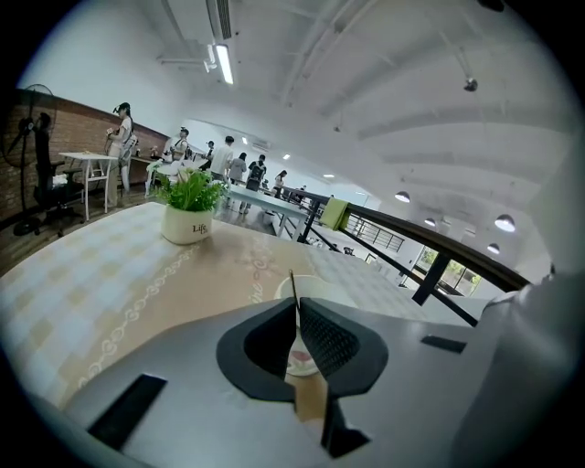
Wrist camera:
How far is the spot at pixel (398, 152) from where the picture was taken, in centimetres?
Approx. 308 cm.
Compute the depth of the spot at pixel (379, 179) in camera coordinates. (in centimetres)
Approx. 408 cm.
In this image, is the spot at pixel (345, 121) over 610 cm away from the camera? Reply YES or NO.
NO.
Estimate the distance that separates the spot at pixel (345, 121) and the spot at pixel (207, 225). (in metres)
Approx. 4.13 m.
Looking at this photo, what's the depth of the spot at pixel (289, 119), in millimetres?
Approx. 2980 mm.
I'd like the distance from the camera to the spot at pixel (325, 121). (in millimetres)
Approx. 3078 mm.
